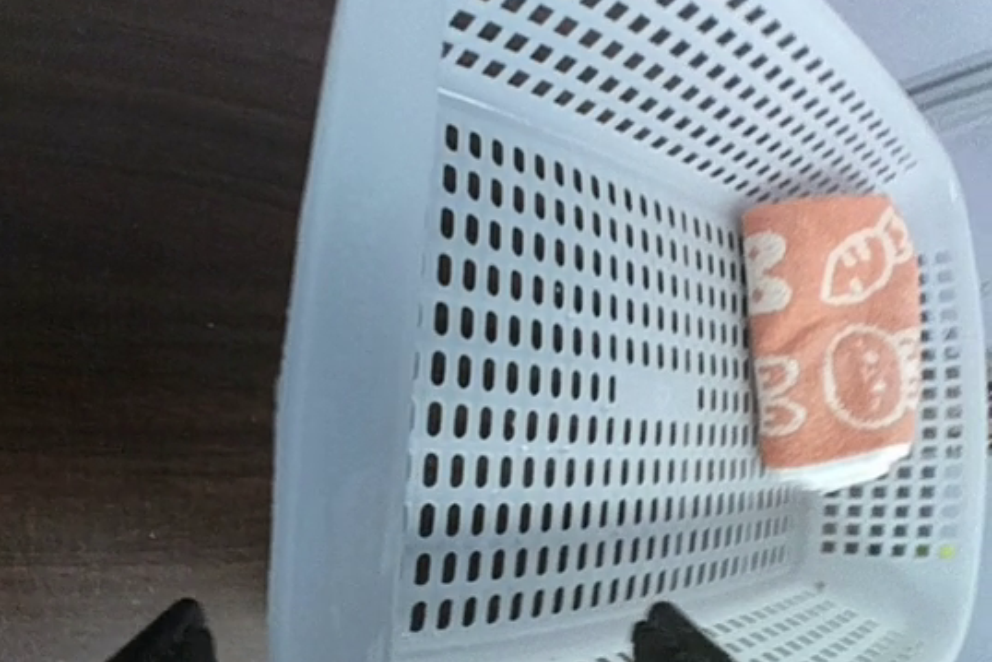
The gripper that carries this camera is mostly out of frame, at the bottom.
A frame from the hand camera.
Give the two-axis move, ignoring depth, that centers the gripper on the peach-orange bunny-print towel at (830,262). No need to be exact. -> right by 19 cm / up by 1 cm
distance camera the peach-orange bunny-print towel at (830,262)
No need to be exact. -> ~24 cm
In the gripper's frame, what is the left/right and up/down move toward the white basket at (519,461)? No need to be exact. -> right by 3 cm / down by 4 cm
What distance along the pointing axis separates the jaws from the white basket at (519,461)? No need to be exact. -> ~10 cm
